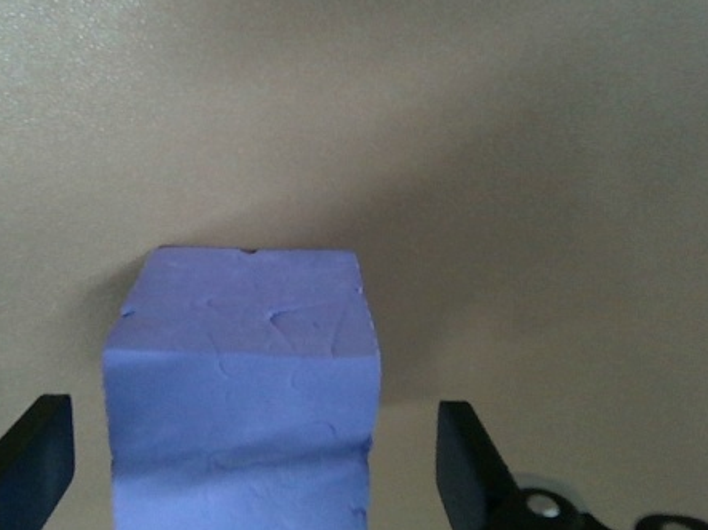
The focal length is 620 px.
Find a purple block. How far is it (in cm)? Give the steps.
Position in the image: (245, 367)
Endpoints: (107, 405), (376, 405)
Size in the image = 376 - 107 = 269 px
Physical size ≈ 5.9 cm
Depth = focal length · physical size / size in the image = 620 · 5.9 / 269 = 13.6 cm
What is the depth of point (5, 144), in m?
0.17
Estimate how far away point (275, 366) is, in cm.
13.3
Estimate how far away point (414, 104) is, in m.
0.17
